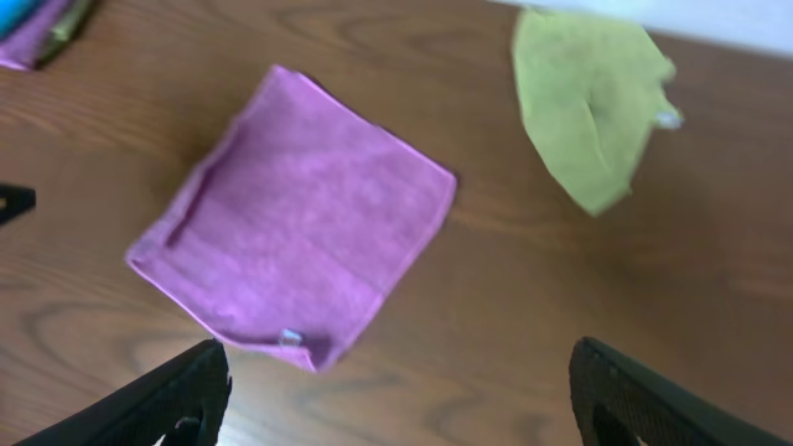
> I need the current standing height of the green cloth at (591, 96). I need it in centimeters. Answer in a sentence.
It stands 4.9cm high.
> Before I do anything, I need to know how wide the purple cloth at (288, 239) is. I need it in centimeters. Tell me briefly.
Roughly 27.3cm.
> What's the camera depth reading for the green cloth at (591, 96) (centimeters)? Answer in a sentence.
Its depth is about 49.1cm.
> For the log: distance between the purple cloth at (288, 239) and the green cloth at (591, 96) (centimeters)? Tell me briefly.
Around 40.5cm.
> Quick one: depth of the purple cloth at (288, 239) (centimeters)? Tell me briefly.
Around 46.2cm.
